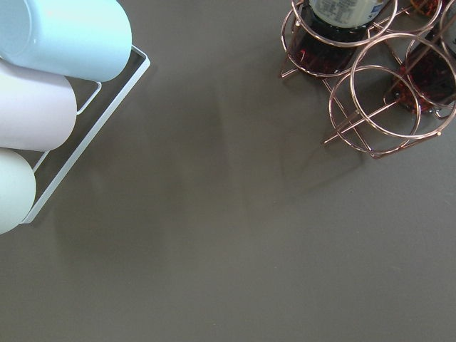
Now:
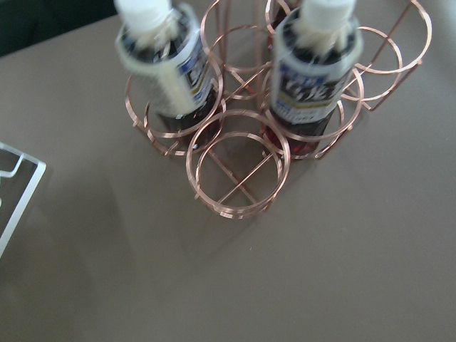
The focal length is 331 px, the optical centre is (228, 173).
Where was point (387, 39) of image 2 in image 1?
out of view
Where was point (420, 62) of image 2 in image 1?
out of view
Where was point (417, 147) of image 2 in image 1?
out of view
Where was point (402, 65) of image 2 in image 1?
out of view
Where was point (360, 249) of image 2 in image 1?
[421, 235]
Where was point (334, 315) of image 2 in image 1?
[388, 299]
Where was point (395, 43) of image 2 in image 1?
out of view
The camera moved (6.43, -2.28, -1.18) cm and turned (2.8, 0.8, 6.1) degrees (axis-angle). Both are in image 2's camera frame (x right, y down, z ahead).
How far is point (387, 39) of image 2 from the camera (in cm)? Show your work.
Same point in image 1: out of view, so can't triangulate
Depth ≈ 41.3 cm
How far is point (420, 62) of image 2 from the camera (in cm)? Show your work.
Same point in image 1: out of view, so can't triangulate
Depth ≈ 40.6 cm
